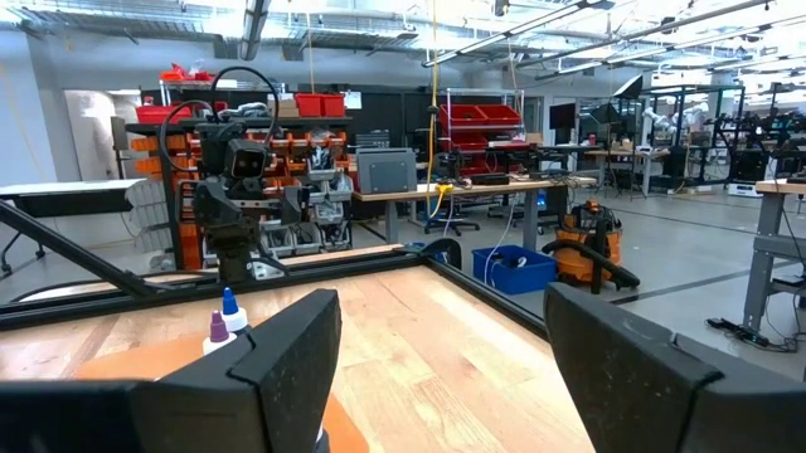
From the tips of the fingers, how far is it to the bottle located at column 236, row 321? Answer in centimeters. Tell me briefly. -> Around 33.8 centimeters to the bottle located at column 236, row 321.
